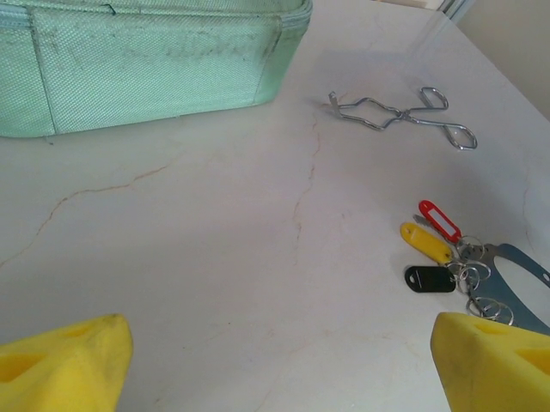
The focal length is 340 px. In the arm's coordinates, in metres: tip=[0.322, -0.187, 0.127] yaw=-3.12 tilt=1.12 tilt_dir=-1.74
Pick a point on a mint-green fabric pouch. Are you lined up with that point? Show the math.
Mint-green fabric pouch: pixel (87, 64)
Spot straight below the gripper: (203, 388)
Offset right in the picture: about -0.099 m
Offset up in the picture: about 0.153 m
Picture right, in the arm's axes = (cos(yaw), sin(yaw)) = (cos(-3.12), sin(-3.12)) = (-1.000, -0.022)
Picture up, in the arm's axes = (-sin(yaw), cos(yaw)) = (0.022, -1.000)
Move = offset right * picture right + offset up * picture up = -0.099 * (-1.000, -0.022) + 0.153 * (0.022, -1.000) = (0.102, -0.151) m
Goal = tip + move = (0.322, -0.187) + (0.102, -0.151) = (0.424, -0.338) m
Length of the move = sqrt(0.102^2 + (-0.151)^2) = 0.182 m
Lined up (within 0.02 m)? 0.182 >= 0.02, so no
